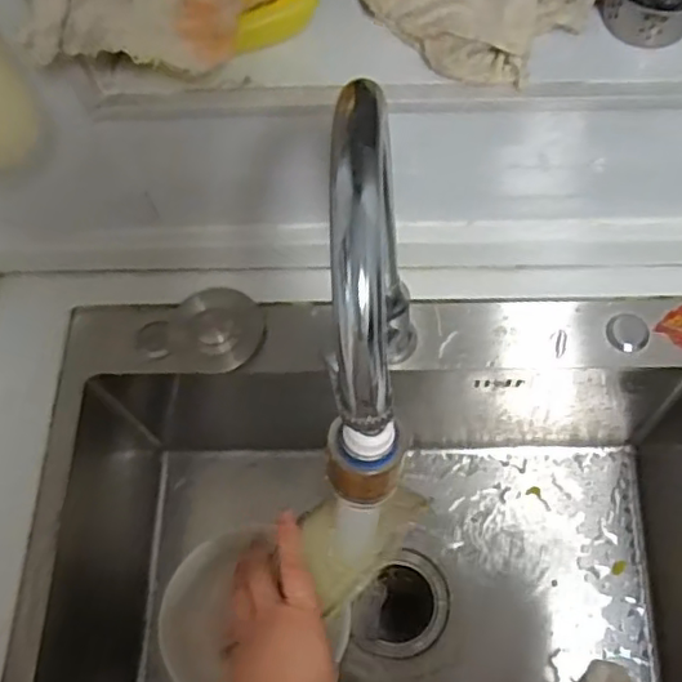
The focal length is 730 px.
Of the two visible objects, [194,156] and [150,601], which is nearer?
[194,156]

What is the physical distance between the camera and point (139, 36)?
0.479m

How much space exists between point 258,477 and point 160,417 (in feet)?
0.428

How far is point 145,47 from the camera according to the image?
0.483 m

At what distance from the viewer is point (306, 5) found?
53.9cm

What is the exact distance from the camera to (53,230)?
0.700 meters

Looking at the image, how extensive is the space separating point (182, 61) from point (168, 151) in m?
0.114

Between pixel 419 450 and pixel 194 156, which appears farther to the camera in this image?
pixel 419 450

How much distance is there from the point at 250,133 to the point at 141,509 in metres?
0.413

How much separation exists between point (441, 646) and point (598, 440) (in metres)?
0.275

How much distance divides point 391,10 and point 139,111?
193mm

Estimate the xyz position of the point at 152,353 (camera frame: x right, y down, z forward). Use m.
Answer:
(-0.173, 0.014, 0.687)

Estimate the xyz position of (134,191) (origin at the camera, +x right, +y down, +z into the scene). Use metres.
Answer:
(-0.173, -0.124, 0.641)

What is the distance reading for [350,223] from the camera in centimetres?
30.8

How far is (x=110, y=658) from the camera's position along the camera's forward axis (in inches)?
27.73

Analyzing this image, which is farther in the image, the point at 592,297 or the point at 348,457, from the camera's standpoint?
the point at 592,297

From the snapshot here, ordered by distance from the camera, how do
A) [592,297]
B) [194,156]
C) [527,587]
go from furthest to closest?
[527,587] > [592,297] > [194,156]

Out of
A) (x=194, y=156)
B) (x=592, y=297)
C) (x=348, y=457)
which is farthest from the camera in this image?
(x=592, y=297)

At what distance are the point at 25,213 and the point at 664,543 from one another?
0.679 metres

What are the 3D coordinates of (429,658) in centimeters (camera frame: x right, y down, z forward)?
(9.2, 33.1, 73.0)

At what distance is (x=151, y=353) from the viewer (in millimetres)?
686

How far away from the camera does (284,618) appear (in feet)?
1.551

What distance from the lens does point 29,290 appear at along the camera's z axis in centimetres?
72.6
